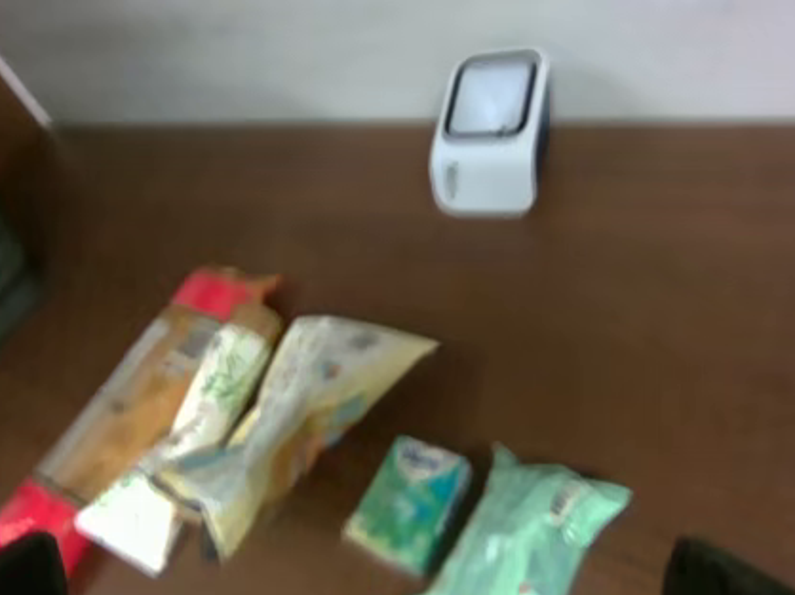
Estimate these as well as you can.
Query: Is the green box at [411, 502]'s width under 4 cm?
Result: no
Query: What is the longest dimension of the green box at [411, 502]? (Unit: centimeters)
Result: roughly 7.9 cm
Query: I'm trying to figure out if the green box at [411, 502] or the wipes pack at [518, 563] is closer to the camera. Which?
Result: the wipes pack
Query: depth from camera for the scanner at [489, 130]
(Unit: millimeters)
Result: roughly 527 mm
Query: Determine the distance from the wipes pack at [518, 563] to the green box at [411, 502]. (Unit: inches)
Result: roughly 3.0 in
